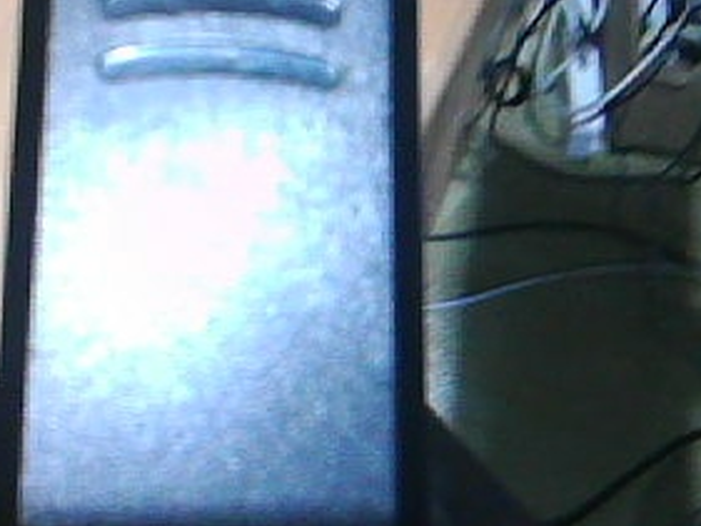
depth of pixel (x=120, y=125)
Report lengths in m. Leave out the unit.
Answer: 0.091
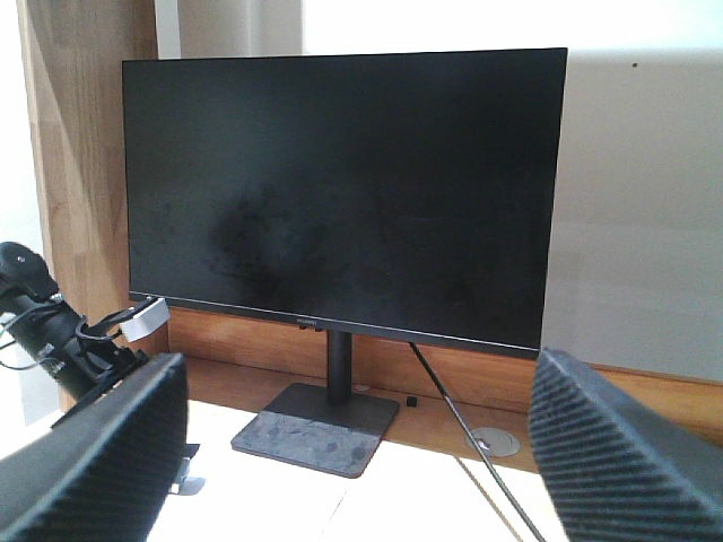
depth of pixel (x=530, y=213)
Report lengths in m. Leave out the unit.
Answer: 0.595
